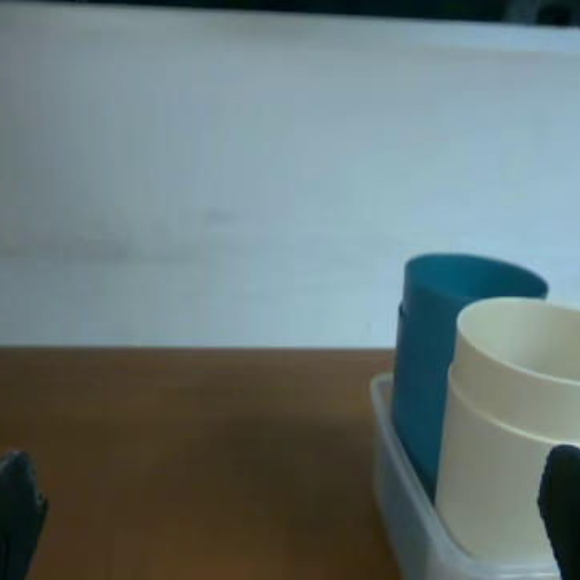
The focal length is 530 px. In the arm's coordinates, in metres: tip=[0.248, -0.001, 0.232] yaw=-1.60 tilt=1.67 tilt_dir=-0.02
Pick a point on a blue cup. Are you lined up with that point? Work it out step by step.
Blue cup: at (458, 273)
Going straight down, the gripper lands: below the picture
Error right in the picture ~ 0.120 m
Error up in the picture ~ 0.286 m
Picture right, in the arm's axes = (cos(yaw), sin(yaw)) = (cos(-1.60), sin(-1.60)) = (-0.029, -1.000)
Picture up, in the arm's axes = (-sin(yaw), cos(yaw)) = (1.000, -0.029)
Move = error right * picture right + error up * picture up = 0.120 * (-0.029, -1.000) + 0.286 * (1.000, -0.029) = (0.283, -0.128) m
Goal = tip + move = (0.248, -0.001) + (0.283, -0.128) = (0.531, -0.129) m
Length of the move = sqrt(0.283**2 + (-0.128)**2) = 0.311 m
Lined up (within 0.02 m)? 0.311 >= 0.02, so no
